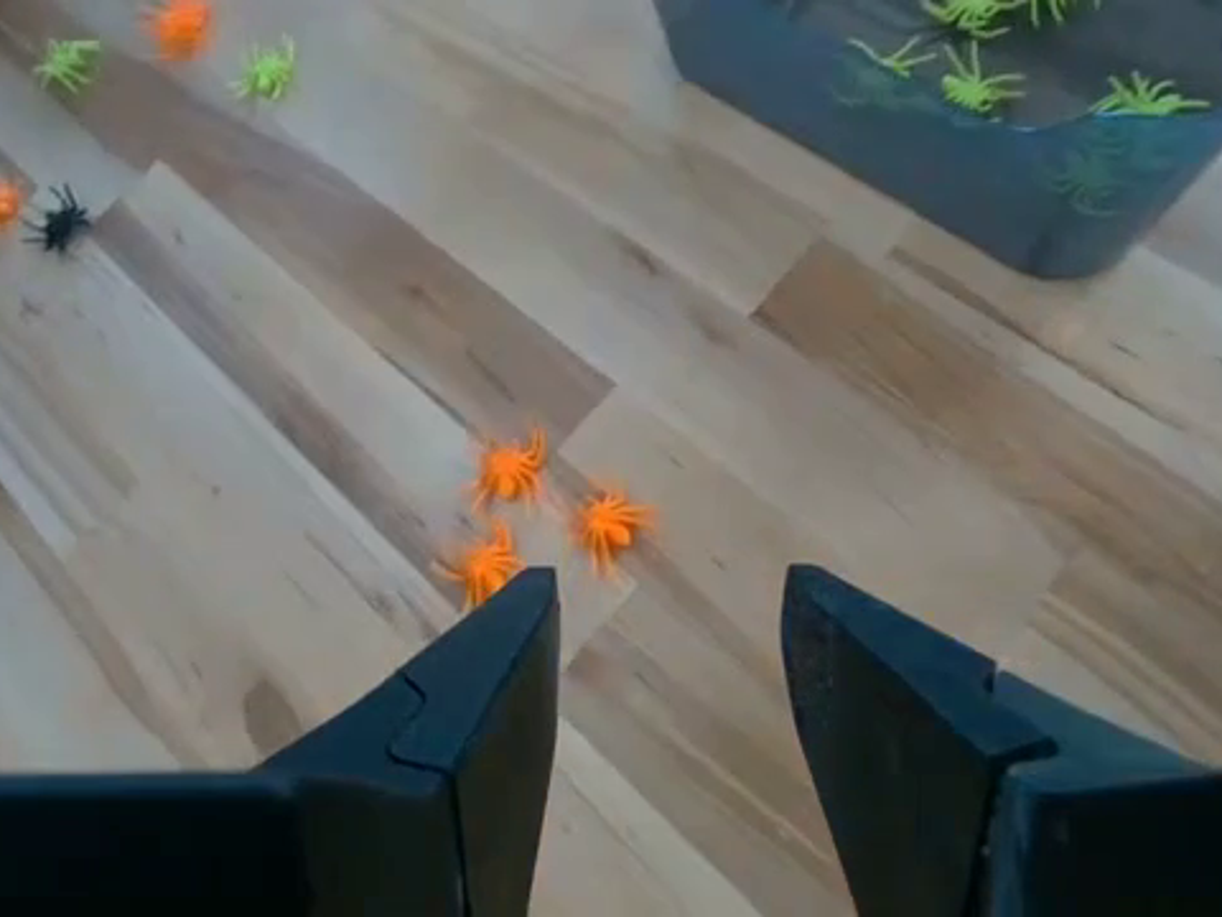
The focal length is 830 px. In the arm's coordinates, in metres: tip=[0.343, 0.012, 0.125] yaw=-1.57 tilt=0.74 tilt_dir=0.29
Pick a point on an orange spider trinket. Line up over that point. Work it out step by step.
Orange spider trinket: at (607, 523)
Where the gripper would land: (761, 682)
Offset right in the image ≈ -0.044 m
Offset up in the image ≈ 0.049 m
Image right, in the arm's axes = (cos(yaw), sin(yaw)) = (cos(-1.57), sin(-1.57)) = (0.001, -1.000)
Image up, in the arm's axes = (-sin(yaw), cos(yaw)) = (1.000, 0.001)
Move = offset right × image right + offset up × image up = -0.044 × (0.001, -1.000) + 0.049 × (1.000, 0.001) = (0.049, 0.044) m
New position = tip + move = (0.343, 0.012) + (0.049, 0.044) = (0.392, 0.056) m
Distance to move = √(0.049² + 0.044²) = 0.066 m
Lined up before moving (within 0.02 m)? 0.066 ≥ 0.02, so no
